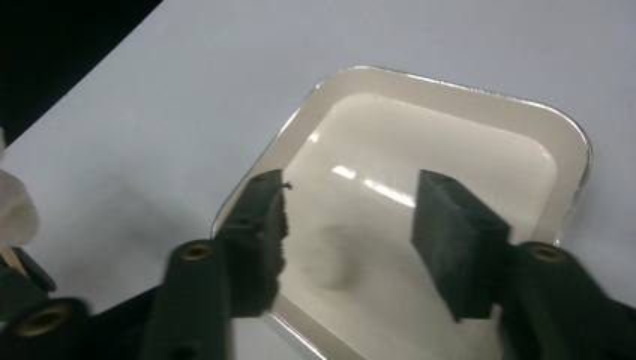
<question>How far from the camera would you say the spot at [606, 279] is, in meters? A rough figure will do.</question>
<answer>approximately 0.13 m</answer>
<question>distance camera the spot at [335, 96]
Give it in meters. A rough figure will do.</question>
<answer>approximately 0.22 m</answer>
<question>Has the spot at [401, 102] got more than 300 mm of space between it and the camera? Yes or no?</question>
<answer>no</answer>
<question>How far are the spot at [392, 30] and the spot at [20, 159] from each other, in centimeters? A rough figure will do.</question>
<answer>approximately 39 cm</answer>
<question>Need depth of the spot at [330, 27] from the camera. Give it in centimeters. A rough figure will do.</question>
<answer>approximately 27 cm</answer>
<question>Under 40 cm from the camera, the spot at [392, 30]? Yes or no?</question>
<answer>yes</answer>
